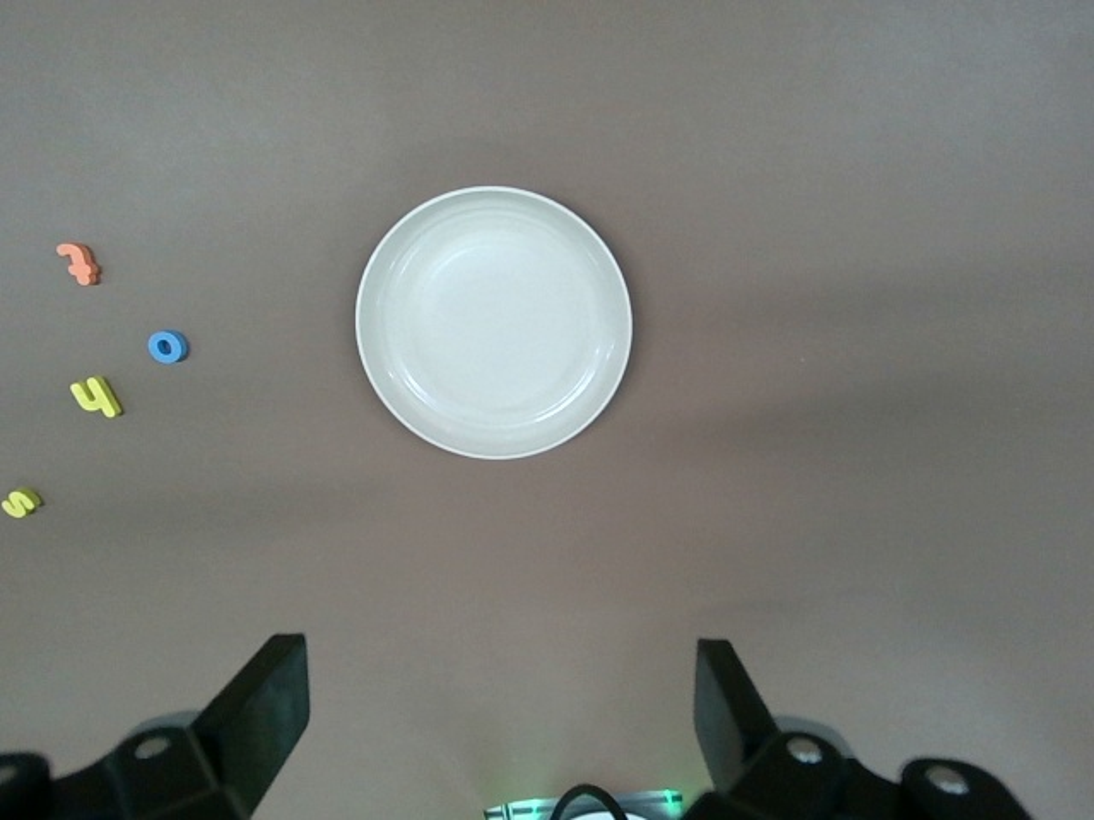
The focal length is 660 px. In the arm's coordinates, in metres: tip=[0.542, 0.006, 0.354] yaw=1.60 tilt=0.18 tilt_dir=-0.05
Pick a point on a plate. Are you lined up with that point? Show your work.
Plate: pixel (496, 303)
Going straight down, the gripper lands at: (537, 355)
Offset right in the image ≈ -0.029 m
Offset up in the image ≈ 0.040 m
Image right, in the arm's axes = (cos(yaw), sin(yaw)) = (cos(1.60), sin(1.60)) = (-0.029, 1.000)
Image up, in the arm's axes = (-sin(yaw), cos(yaw)) = (-1.000, -0.029)
Move = offset right * image right + offset up * image up = -0.029 * (-0.029, 1.000) + 0.040 * (-1.000, -0.029) = (-0.039, -0.030) m
Target = tip + move = (0.542, 0.006) + (-0.039, -0.030) = (0.503, -0.024) m
Length of the move = sqrt((-0.039)^2 + (-0.030)^2) = 0.049 m
Lined up (within 0.02 m)? 0.049 >= 0.02, so no
